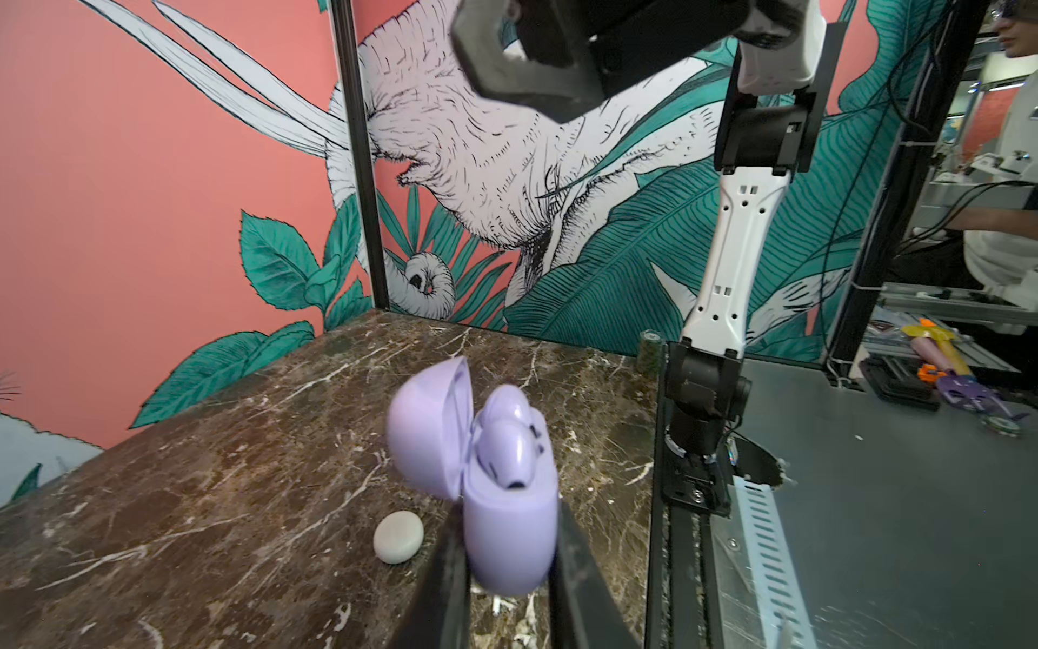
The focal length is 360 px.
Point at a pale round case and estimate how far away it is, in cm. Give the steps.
Position in the image: (397, 536)
Opposite edges: (373, 537), (424, 537)
Apparent span = 424 - 373 = 51 px
Physical span ≈ 5.2 cm
Depth = focal length · physical span / apparent span = 360 · 5.2 / 51 = 36.7 cm
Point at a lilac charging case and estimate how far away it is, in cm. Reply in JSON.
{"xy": [506, 539], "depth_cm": 7.0}
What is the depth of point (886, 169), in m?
0.559
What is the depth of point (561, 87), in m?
0.119
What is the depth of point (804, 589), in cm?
34.1
